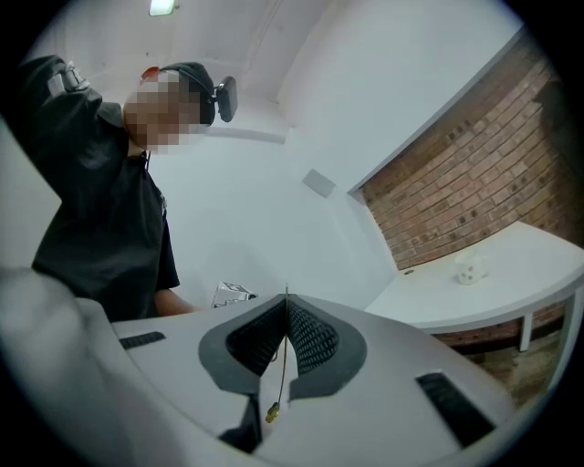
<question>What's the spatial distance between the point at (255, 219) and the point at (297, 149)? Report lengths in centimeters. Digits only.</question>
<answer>76.3</answer>
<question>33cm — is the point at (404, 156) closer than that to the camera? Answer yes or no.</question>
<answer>No</answer>
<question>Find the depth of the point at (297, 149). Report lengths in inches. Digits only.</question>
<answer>42.5</answer>
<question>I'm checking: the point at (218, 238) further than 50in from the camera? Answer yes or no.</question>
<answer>No</answer>
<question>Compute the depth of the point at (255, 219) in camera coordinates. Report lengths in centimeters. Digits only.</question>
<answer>72.5</answer>
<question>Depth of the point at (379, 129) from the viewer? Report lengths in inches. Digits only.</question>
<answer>25.0</answer>
